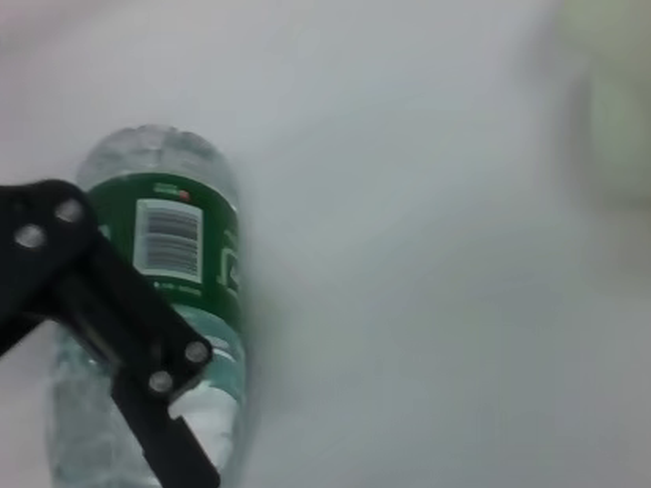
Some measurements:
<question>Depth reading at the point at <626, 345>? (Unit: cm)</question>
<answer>approx. 30.4 centimetres</answer>
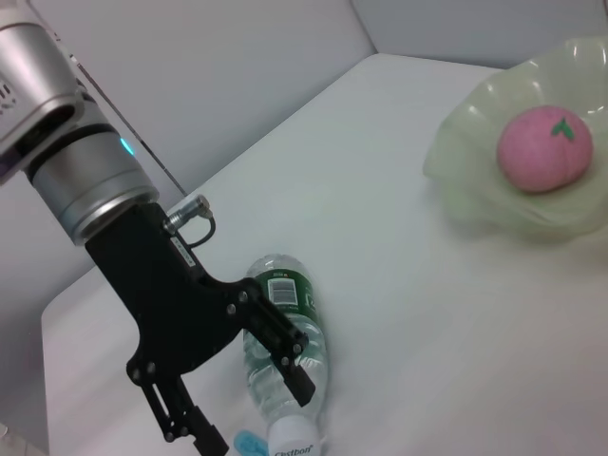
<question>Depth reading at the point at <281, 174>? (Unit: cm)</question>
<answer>approx. 71.6 centimetres</answer>
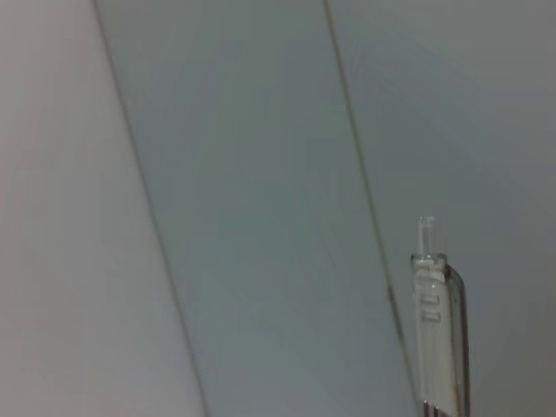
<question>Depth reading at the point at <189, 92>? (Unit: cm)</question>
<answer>approx. 71.3 centimetres</answer>
